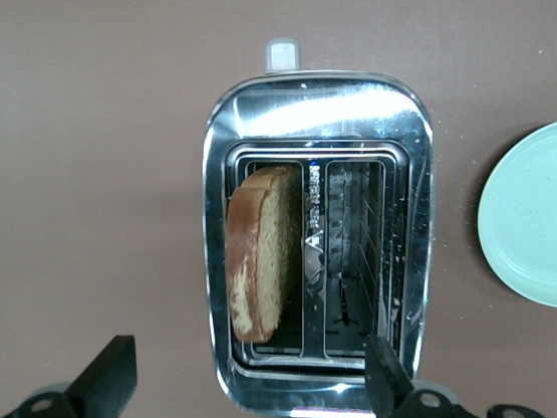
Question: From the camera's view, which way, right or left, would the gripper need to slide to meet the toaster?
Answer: right

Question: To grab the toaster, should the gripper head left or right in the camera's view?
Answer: right

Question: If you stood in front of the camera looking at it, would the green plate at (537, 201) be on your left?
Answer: yes

